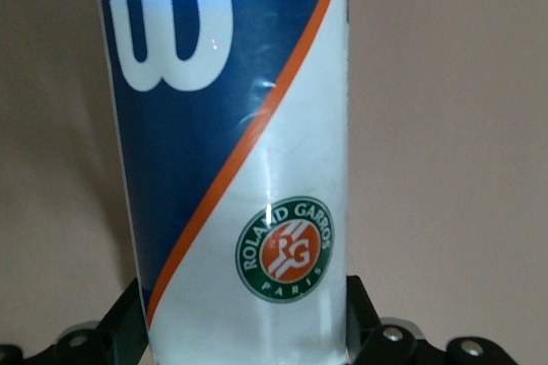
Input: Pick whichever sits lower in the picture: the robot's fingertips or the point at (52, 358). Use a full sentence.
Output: In the picture, the point at (52, 358) appears lower than the robot's fingertips.
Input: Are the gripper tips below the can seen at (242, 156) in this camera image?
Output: Yes.
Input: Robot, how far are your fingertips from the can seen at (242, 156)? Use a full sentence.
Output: The distance from the fingertips to the can seen at (242, 156) is 9.1 centimeters.
